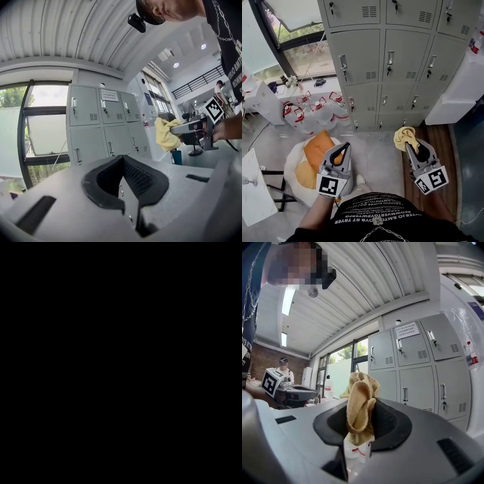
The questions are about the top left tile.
The spot at (88, 152) has a depth from the camera of 52 cm.
From the camera's viewpoint, the farther of the cloth at (167, 133) and the spot at (73, 74) is the spot at (73, 74).
The spot at (151, 78) and the cloth at (167, 133) sit about 594 cm from each other.
The distance between the lens and the spot at (104, 148) is 61 cm.
The estimated depth of the spot at (148, 92) from the camera is 248 cm.
The depth of the spot at (178, 100) is 511 cm.
